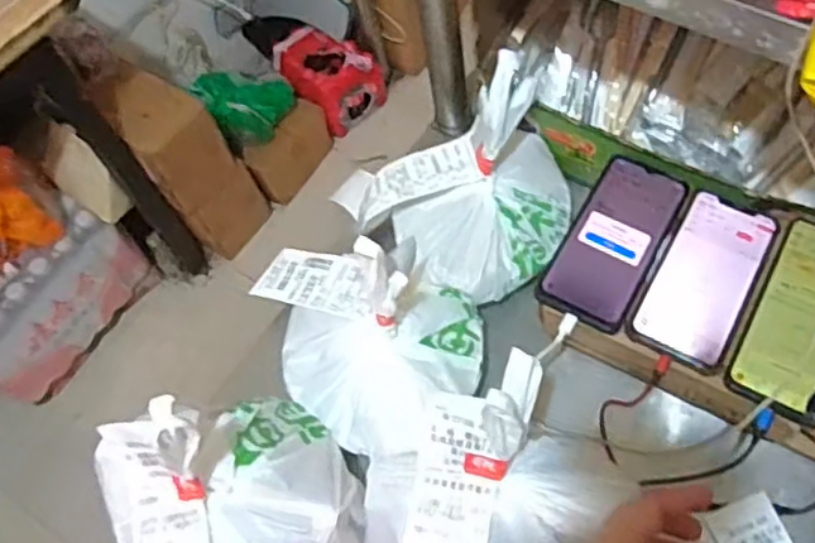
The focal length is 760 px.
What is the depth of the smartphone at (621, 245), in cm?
67.3
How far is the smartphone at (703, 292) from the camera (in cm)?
64.7
